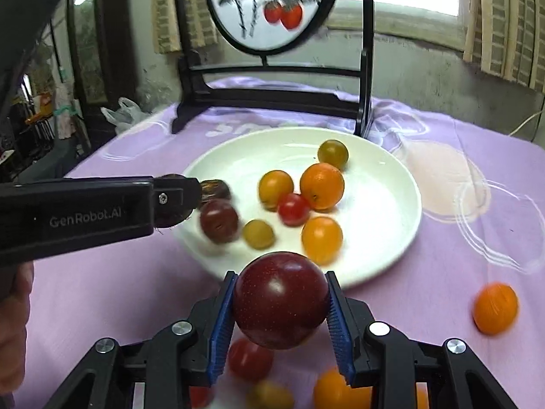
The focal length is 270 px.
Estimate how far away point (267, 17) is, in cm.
32.9
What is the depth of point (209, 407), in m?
0.14
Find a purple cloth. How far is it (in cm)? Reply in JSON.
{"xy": [503, 210], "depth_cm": 24.1}
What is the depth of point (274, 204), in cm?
26.2
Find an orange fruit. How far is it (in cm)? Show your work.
Position in the image: (321, 183)
Edge pixels: (309, 167), (337, 203)
Size in the image = sqrt((337 - 309)^2 + (203 - 167)^2) = 46 px
True size ≈ 4.4 cm
Distance from the camera = focal length * true size / size in the image = 270 * 4.4 / 46 = 25.8 cm
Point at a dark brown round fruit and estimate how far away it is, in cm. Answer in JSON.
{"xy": [281, 298], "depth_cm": 9.0}
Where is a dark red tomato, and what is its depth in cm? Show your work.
Position in the image: (293, 206)
Edge pixels: (280, 216), (308, 202)
Size in the image = sqrt((308 - 280)^2 + (216 - 202)^2) = 31 px
True size ≈ 2.9 cm
Distance from the camera = focal length * true size / size in the image = 270 * 2.9 / 31 = 25.3 cm
